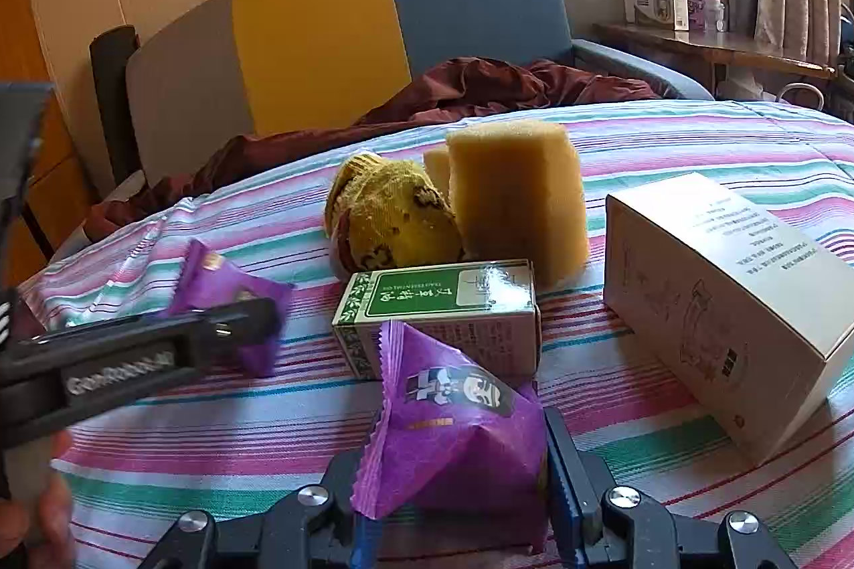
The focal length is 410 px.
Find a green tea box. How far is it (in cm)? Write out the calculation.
Location: (442, 304)
Edges: (335, 335), (541, 322)
Size in the image = sqrt((541 - 335)^2 + (335 - 322)^2) = 206 px
Real size: about 7.1 cm
Distance = focal length * real size / size in the image = 410 * 7.1 / 206 = 14.1 cm
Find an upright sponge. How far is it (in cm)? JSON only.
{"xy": [515, 197], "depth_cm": 15.9}
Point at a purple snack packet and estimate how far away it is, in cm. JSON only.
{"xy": [455, 431], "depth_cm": 8.7}
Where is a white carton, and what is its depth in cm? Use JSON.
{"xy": [736, 304], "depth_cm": 9.5}
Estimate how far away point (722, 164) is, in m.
0.256
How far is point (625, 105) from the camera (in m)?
0.369
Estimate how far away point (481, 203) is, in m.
0.171
